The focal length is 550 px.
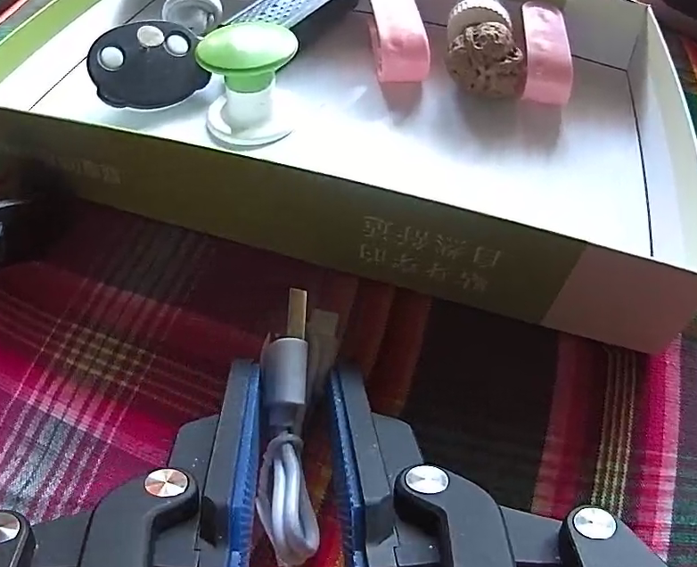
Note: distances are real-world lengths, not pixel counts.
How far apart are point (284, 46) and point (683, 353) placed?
0.152 m

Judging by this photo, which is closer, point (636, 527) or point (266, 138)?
point (636, 527)

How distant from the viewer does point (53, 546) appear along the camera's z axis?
6.5 centimetres

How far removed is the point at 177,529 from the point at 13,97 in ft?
0.602

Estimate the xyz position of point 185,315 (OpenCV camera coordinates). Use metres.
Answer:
(-0.043, 0.009, 0.142)

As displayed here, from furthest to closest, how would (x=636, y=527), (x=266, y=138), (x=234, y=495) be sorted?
(x=266, y=138), (x=636, y=527), (x=234, y=495)

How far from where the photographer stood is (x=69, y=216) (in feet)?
0.525

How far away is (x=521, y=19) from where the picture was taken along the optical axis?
0.193 m

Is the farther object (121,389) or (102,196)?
(102,196)

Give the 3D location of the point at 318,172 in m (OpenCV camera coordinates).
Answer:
(-0.006, -0.024, 0.117)

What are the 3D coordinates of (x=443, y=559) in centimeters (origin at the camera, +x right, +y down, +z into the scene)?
(1.4, 3.8, 6.8)

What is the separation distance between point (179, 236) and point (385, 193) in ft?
0.231

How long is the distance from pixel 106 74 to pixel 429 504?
0.172 meters

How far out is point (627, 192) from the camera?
0.167m

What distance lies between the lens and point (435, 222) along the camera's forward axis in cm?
11.8

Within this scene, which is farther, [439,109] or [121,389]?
[439,109]

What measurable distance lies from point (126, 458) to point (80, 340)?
0.038 metres

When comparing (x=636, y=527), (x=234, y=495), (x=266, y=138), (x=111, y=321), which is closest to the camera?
(x=234, y=495)

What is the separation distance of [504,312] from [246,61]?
103 millimetres

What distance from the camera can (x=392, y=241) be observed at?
0.418ft

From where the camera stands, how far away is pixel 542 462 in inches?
4.77

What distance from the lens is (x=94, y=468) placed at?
0.116m

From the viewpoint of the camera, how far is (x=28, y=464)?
115 mm
